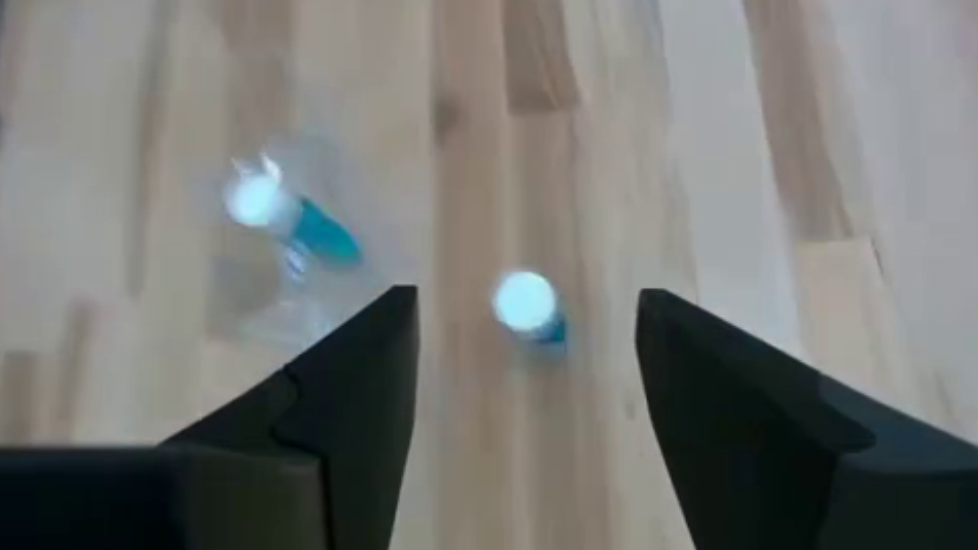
Give the distance from the end effector fingertips to the white-capped teal tube seen at x=528, y=303. In centimeters, please. A rough figure will do.
Answer:
14
